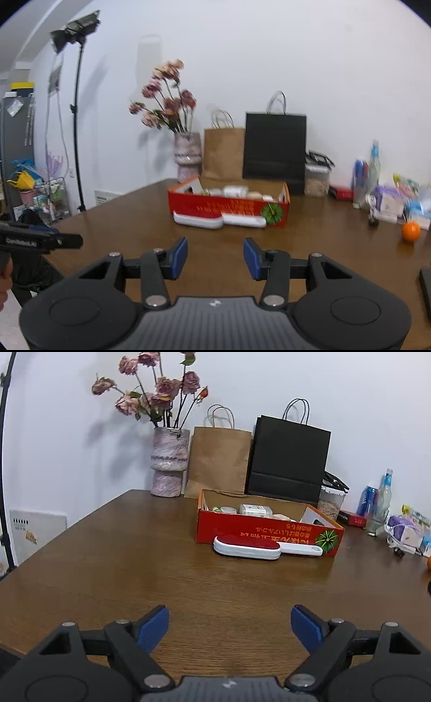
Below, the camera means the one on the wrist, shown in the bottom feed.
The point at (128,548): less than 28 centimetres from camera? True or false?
false

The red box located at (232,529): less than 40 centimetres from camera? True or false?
false

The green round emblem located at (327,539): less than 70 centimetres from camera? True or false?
true

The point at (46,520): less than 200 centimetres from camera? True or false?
true

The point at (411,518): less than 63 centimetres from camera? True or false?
false

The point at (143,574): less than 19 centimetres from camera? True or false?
false

